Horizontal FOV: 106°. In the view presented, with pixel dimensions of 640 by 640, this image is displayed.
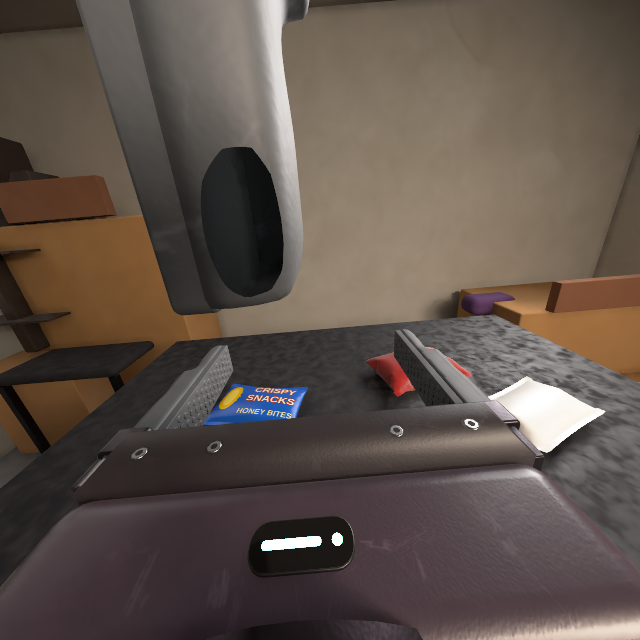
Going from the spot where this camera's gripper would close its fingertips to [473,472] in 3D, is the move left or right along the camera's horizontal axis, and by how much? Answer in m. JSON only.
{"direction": "right", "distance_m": 0.039}

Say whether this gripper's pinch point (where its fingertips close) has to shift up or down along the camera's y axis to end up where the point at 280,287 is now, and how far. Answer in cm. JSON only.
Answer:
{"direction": "up", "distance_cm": 2.4}

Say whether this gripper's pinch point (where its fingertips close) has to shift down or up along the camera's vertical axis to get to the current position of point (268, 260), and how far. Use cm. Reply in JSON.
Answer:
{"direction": "up", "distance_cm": 3.0}

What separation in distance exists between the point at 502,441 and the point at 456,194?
89.89 inches

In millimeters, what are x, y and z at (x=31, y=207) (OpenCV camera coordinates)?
(-1610, -628, 1333)

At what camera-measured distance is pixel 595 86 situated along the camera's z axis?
163.5 cm

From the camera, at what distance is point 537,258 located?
2.044 m

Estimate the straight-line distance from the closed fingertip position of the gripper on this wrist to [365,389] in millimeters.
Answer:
760

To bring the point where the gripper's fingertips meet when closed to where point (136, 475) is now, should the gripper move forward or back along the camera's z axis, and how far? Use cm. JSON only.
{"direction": "back", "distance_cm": 10.3}

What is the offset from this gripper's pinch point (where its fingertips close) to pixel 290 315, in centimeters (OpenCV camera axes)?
(-26.1, -6.1, 199.7)

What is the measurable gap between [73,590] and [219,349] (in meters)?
0.118

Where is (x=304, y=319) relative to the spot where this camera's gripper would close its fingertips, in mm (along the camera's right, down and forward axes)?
(-136, -25, 2015)

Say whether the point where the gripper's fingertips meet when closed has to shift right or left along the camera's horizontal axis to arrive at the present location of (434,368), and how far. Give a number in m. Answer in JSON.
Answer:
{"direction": "right", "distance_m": 0.060}

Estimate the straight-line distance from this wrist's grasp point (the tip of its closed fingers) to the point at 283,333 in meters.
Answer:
1.255

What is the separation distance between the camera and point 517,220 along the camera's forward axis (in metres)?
1.929

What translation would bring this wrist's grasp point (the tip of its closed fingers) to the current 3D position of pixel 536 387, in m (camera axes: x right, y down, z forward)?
(0.663, 0.184, 0.564)

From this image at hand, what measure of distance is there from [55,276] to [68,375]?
2.133ft

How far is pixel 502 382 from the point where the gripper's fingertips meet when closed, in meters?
0.961

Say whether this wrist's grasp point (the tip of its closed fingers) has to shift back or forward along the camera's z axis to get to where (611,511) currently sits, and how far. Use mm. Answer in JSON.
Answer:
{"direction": "forward", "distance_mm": 303}

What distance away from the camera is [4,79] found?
152.8cm
